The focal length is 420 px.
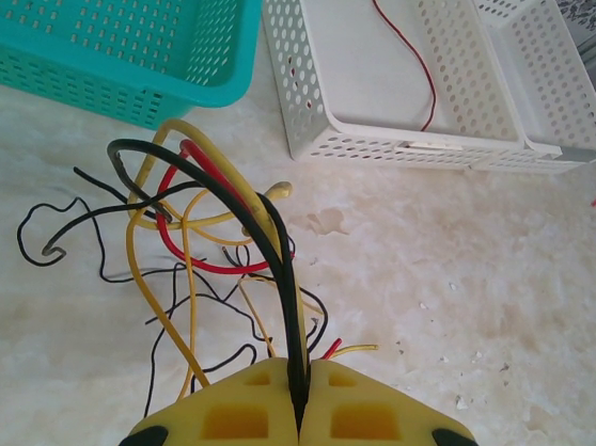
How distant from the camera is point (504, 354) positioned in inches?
17.47

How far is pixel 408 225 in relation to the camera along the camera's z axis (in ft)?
1.456

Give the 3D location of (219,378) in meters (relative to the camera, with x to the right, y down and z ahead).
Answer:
(-0.057, 0.113, 0.303)

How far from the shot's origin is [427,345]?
401mm

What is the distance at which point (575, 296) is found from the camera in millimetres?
538

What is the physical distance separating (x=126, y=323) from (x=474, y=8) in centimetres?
50.9

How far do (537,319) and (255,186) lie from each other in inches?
14.52

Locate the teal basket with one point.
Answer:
(69, 77)

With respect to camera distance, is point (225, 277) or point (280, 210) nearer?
point (225, 277)

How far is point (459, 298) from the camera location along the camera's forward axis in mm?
442

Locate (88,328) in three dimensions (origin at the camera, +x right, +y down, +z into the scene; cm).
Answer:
(-14.0, 7.0, 27.6)

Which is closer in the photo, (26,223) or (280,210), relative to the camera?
(26,223)

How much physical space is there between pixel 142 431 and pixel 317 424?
0.027 meters

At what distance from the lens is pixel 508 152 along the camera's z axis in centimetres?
46.0

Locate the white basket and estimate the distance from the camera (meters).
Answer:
(410, 146), 0.385 meters

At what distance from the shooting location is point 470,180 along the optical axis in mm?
519

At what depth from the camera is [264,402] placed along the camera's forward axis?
0.235 ft

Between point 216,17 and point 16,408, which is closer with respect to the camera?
point 16,408

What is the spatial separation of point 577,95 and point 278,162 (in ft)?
1.566
